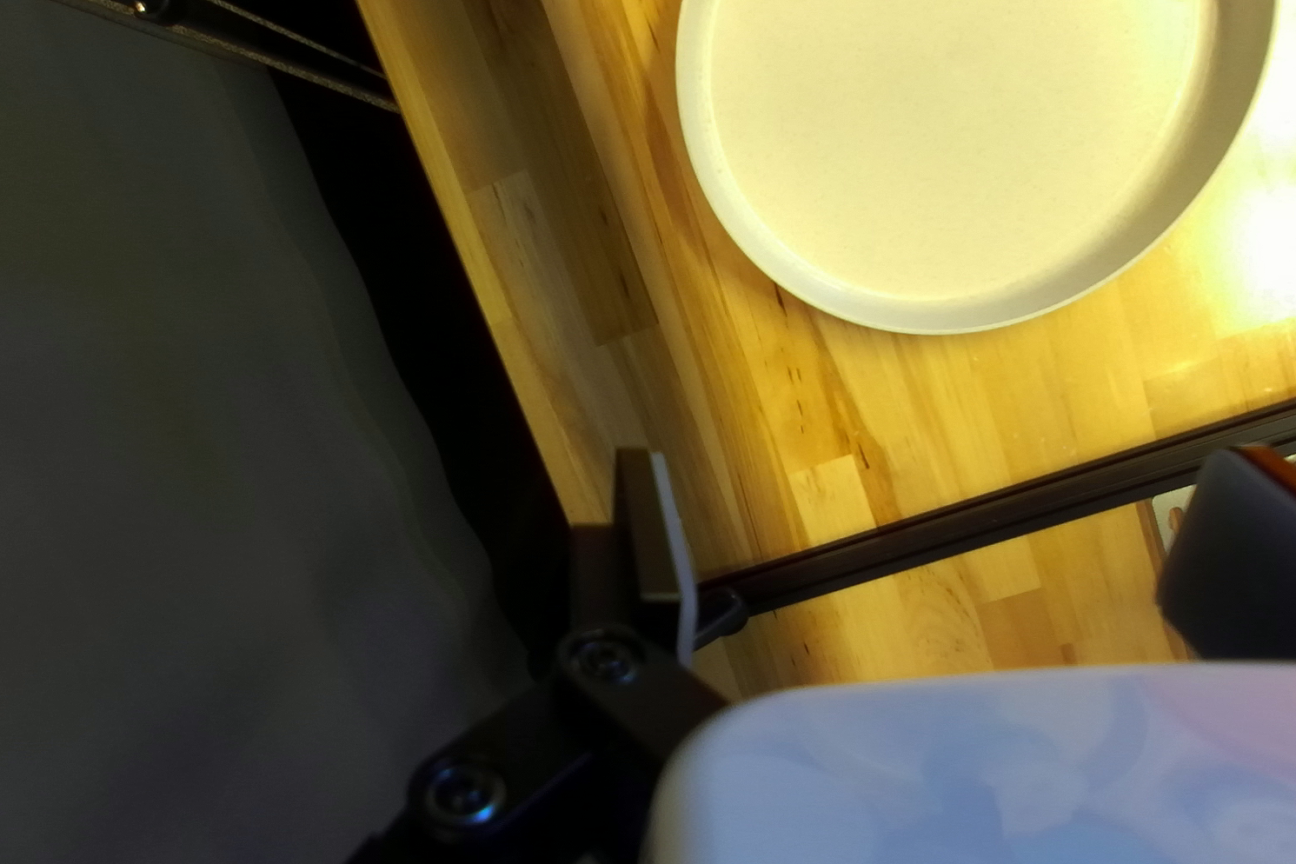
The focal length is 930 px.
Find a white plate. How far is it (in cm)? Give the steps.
Location: (957, 148)
Endpoints: (694, 166), (1215, 166)
Apparent size = 1215 - 694 = 521 px
Real size ~ 22.5 cm
Distance = focal length * real size / apparent size = 930 * 22.5 / 521 = 40.2 cm
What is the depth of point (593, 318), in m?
0.48
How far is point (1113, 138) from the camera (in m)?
0.42
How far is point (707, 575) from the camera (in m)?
0.51
